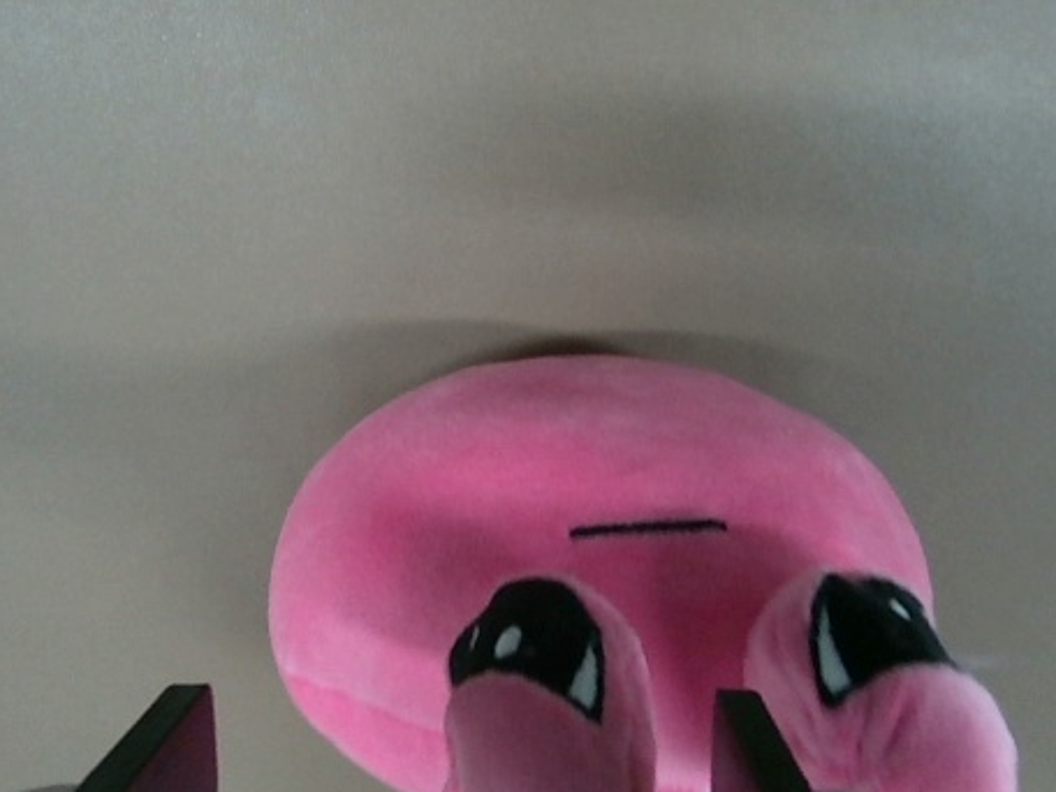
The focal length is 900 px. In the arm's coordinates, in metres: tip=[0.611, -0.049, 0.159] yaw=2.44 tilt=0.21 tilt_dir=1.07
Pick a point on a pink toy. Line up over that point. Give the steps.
Pink toy: at (545, 552)
Where the gripper would land: (462, 745)
Gap right in the image ≈ 0.018 m
Gap up in the image ≈ 0.017 m
Image right, in the arm's axes = (cos(yaw), sin(yaw)) = (cos(2.44), sin(2.44)) = (-0.764, 0.645)
Image up, in the arm's axes = (-sin(yaw), cos(yaw)) = (-0.645, -0.764)
Move = gap right * image right + gap up * image up = 0.018 * (-0.764, 0.645) + 0.017 * (-0.645, -0.764) = (-0.025, -0.001) m
Target = tip + move = (0.611, -0.049) + (-0.025, -0.001) = (0.586, -0.050) m
Length of the move = sqrt((-0.025)^2 + (-0.001)^2) = 0.025 m
Lined up before the move (within 0.02 m)? 0.025 >= 0.02, so no
